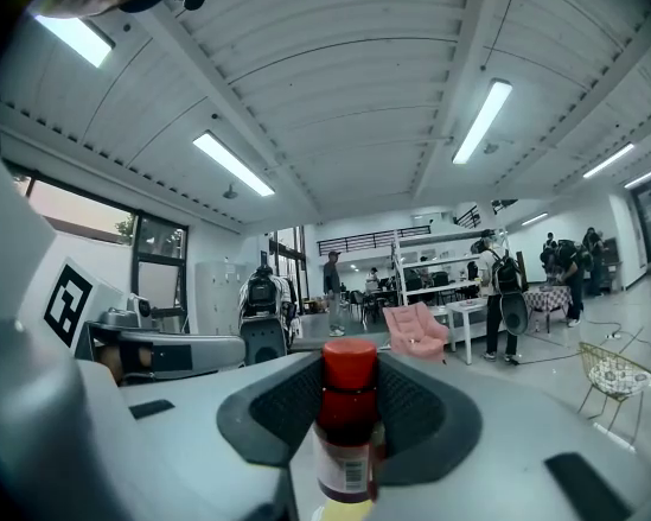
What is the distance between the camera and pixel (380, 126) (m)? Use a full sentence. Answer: The depth at pixel (380, 126) is 1.7 m.
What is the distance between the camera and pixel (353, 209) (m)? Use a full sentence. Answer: The depth at pixel (353, 209) is 3.5 m.
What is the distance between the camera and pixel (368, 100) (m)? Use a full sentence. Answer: The depth at pixel (368, 100) is 1.4 m.
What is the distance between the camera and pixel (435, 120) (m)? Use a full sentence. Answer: The depth at pixel (435, 120) is 1.5 m.
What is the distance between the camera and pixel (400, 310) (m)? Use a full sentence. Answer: The depth at pixel (400, 310) is 2.3 m.
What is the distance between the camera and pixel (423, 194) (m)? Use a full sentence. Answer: The depth at pixel (423, 194) is 3.1 m.
